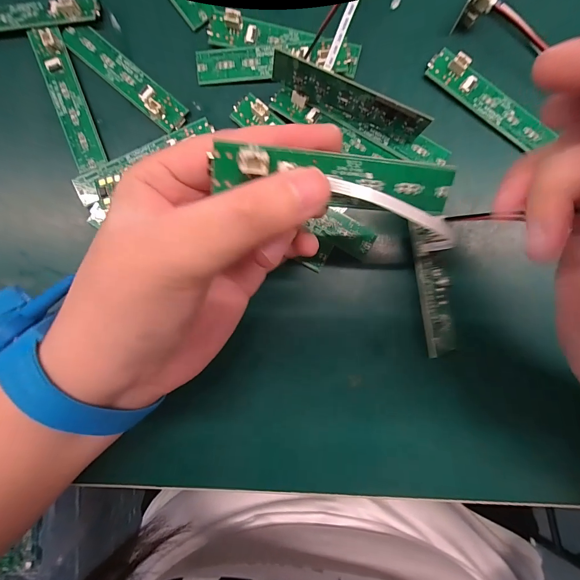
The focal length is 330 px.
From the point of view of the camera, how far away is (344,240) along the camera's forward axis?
18.6 cm

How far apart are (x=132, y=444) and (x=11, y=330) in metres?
0.079

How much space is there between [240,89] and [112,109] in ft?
0.251

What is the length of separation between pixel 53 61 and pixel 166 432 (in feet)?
0.697

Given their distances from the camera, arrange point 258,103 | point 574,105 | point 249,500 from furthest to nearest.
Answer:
1. point 249,500
2. point 258,103
3. point 574,105

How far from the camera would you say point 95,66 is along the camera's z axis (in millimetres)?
186

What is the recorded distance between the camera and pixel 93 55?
186 millimetres

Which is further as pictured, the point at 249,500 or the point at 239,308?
the point at 249,500

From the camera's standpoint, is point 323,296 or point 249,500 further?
point 249,500

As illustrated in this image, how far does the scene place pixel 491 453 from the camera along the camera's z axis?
0.184m

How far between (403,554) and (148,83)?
0.340 meters

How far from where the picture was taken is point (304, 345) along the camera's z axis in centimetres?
19.4

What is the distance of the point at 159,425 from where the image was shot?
167 millimetres

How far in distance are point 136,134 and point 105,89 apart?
0.098ft

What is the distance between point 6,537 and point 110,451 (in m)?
0.067

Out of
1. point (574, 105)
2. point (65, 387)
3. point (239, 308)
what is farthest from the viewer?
point (239, 308)

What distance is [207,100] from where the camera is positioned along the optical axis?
0.614 ft

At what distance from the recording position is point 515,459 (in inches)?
7.08

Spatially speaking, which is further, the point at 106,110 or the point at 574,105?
the point at 106,110

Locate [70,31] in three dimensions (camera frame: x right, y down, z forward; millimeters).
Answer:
(-123, -145, 186)

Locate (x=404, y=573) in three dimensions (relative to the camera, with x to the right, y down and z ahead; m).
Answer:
(0.072, 0.178, 0.208)

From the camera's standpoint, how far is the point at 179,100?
186 millimetres

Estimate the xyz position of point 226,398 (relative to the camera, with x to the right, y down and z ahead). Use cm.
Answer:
(-3.5, 6.0, 18.3)
